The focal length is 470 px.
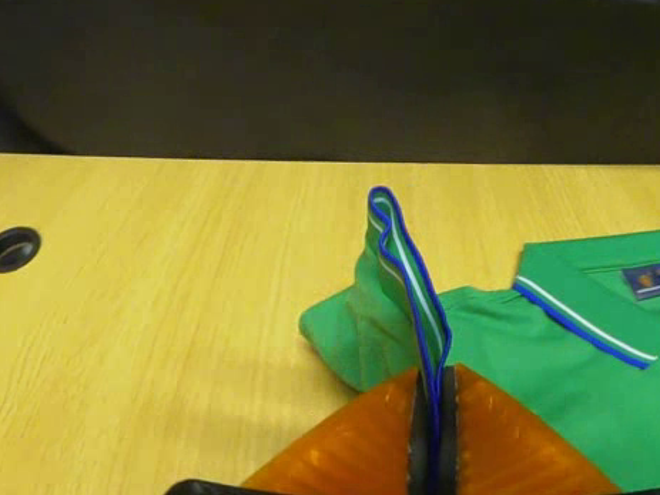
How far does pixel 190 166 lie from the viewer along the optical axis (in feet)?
1.15

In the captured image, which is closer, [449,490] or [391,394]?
[449,490]

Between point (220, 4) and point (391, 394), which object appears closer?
point (391, 394)

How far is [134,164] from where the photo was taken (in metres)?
0.36

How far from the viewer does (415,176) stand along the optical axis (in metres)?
0.33

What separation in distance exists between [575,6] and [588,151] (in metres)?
0.14

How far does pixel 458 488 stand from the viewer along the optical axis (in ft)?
0.26

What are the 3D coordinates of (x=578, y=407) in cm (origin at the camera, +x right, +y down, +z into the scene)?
(10.7, 9.1, 17.9)

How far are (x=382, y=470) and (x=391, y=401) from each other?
38 millimetres

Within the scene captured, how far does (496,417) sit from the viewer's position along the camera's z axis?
10.7 centimetres

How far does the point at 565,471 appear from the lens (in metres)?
0.08

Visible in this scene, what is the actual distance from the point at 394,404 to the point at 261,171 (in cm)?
26.0

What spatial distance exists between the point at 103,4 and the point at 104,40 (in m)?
0.03

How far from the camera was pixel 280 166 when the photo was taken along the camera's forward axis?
1.144 ft

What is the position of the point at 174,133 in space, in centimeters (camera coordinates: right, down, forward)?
(-12.4, -9.2, 33.0)

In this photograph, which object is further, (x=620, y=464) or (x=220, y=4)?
(x=220, y=4)

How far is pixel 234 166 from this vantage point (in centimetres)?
35.3
